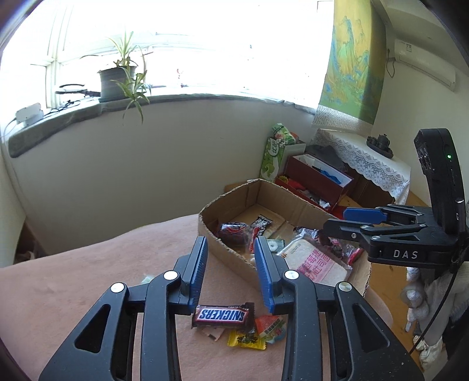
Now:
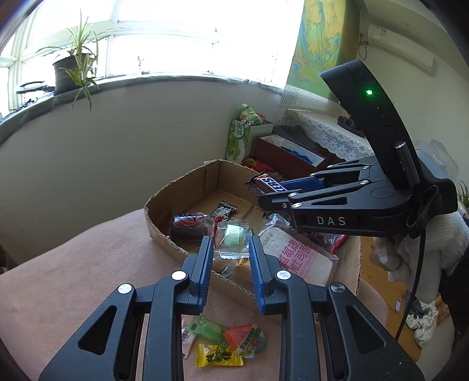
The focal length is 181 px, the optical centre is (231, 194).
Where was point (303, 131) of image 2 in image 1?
[334, 151]
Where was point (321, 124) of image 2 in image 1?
[351, 144]
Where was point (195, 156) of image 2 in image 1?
[232, 171]
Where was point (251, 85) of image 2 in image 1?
[286, 106]
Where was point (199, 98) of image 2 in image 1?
[238, 116]
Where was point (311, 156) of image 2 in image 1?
[340, 177]
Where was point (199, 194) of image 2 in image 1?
[240, 207]
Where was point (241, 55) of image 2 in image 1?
[276, 72]
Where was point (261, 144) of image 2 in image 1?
[293, 163]
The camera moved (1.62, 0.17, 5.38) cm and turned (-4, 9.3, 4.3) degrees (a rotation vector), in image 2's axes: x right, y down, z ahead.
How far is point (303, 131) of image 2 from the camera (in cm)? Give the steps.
Match in image 1: (334, 151)
Lens distortion: too large to triangulate
Depth ~ 101.4 cm
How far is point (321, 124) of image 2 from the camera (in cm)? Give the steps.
Match in image 1: (351, 144)
Lens distortion: too large to triangulate
Depth ~ 90.5 cm
